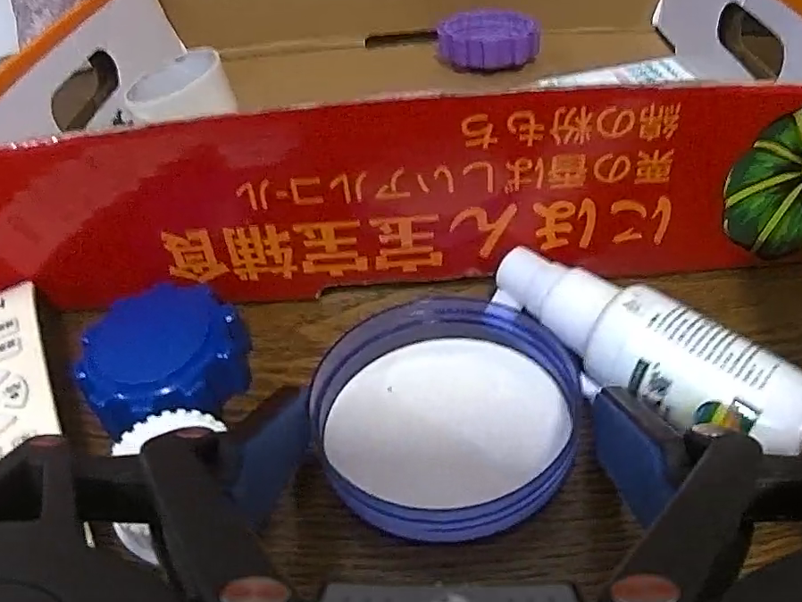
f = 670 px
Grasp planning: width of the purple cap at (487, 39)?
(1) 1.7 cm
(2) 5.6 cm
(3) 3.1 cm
(2) 5.6 cm
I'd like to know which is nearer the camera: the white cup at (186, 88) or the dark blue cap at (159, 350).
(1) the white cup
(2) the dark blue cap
(2) the dark blue cap
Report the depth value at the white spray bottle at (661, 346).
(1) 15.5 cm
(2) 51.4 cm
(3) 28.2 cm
(1) 15.5 cm
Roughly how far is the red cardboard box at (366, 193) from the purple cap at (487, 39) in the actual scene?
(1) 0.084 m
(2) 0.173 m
(2) 0.173 m
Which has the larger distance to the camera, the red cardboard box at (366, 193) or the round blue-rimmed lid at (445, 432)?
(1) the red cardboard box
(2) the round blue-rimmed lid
(1) the red cardboard box
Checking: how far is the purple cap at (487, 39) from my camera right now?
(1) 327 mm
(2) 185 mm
(1) 327 mm
